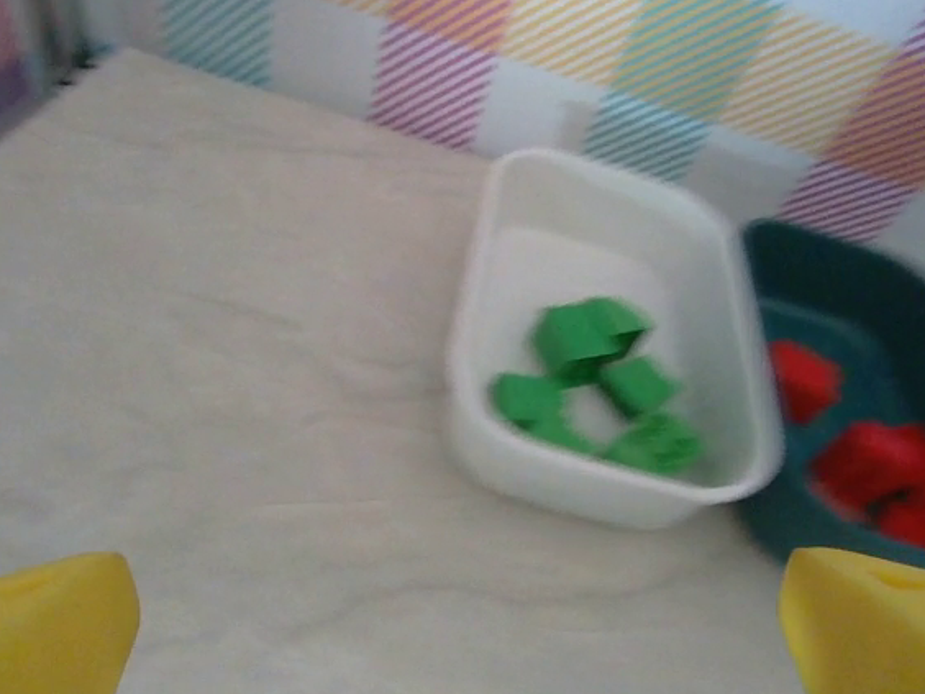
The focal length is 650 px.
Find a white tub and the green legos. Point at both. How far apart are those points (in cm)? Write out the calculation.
White tub: pixel (592, 497), depth ≈ 30.2 cm
Green legos: pixel (576, 342), depth ≈ 36.8 cm
Offset across the image ≈ 7.3 cm
Depth offset = 36.8 - 30.2 = 6.6 cm
Straight-line distance = sqrt(offset across the image^2 + depth offset^2) = sqrt(7.3^2 + 6.6^2) = 9.8 cm
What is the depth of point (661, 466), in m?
0.317
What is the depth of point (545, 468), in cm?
28.3
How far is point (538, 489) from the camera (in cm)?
30.6
